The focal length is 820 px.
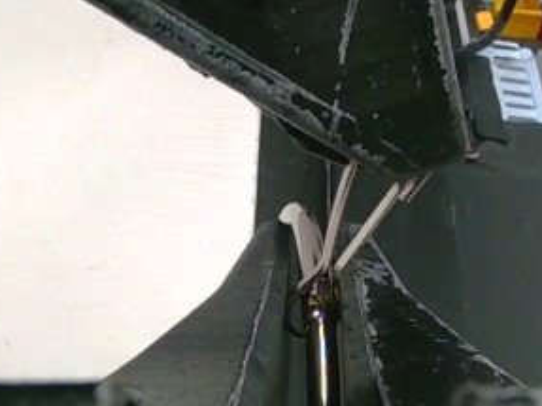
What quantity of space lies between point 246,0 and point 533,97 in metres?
0.404

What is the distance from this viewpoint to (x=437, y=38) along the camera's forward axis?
0.347 feet

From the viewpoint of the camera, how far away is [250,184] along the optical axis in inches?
16.35

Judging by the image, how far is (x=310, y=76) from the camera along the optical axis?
0.104 m

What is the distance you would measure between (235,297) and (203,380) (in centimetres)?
3.0

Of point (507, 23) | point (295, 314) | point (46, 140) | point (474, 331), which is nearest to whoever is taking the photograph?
point (295, 314)

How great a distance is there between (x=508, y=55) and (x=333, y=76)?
41.7 cm

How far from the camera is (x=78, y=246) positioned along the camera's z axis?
15.24 inches

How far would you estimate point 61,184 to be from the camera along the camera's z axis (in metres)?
0.408

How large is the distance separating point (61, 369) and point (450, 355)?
288mm

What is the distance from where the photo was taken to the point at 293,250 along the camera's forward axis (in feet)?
0.419

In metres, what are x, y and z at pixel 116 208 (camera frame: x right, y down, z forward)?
(-0.074, 0.002, 0.401)

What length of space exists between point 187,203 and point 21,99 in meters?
0.112

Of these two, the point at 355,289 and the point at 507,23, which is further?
the point at 507,23

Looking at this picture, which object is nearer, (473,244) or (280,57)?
(280,57)

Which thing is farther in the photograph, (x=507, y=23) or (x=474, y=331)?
(x=507, y=23)

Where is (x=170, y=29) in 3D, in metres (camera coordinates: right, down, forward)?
(-0.012, -0.021, 0.098)

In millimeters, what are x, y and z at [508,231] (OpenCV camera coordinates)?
(120, 14, 409)

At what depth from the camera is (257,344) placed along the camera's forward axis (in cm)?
9.0

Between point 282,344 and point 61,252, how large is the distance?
0.307 meters

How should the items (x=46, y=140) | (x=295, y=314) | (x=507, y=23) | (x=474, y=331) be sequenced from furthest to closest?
(x=507, y=23)
(x=46, y=140)
(x=474, y=331)
(x=295, y=314)

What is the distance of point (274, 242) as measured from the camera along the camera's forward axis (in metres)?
0.132

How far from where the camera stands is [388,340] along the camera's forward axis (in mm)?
91
